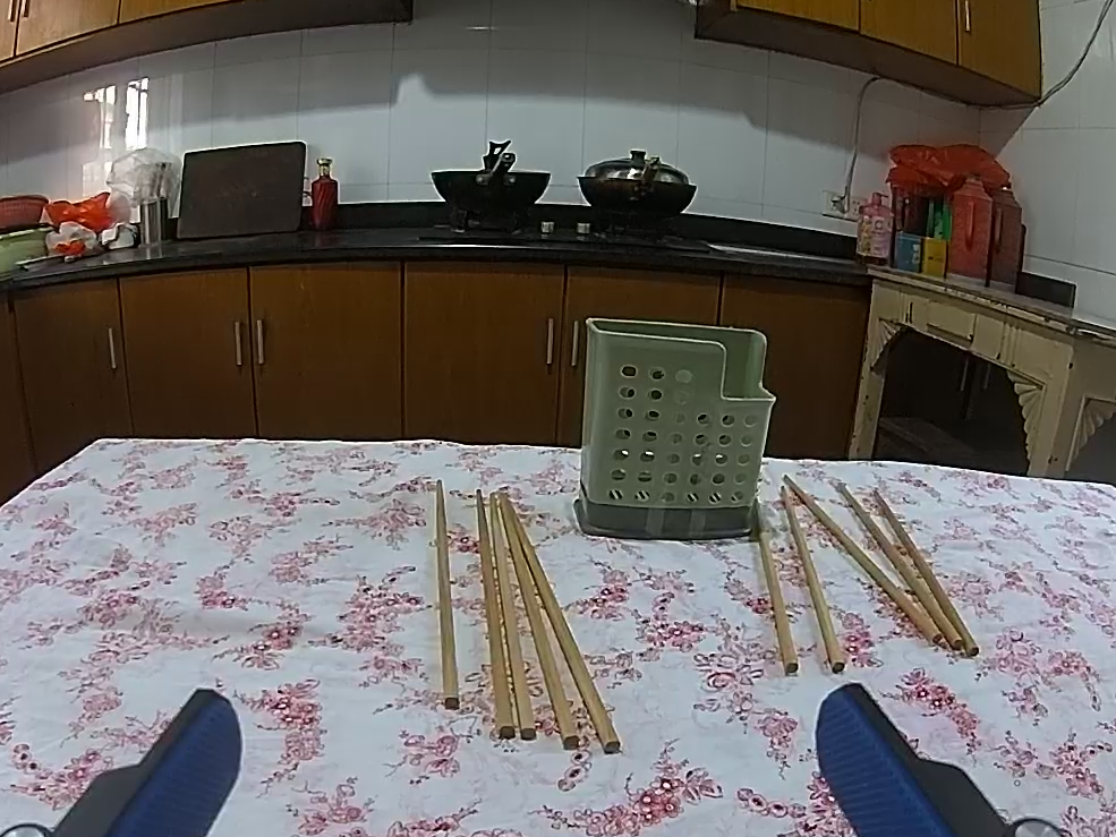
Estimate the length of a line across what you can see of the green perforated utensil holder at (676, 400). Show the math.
Real size ≈ 13.1 cm
Edge pixels: (582, 425), (766, 436)
Size in pixels = sqrt((766 - 582)^2 + (436 - 425)^2) = 184 px
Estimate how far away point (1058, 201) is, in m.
1.569
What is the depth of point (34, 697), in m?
0.279
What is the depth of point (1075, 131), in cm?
141.1
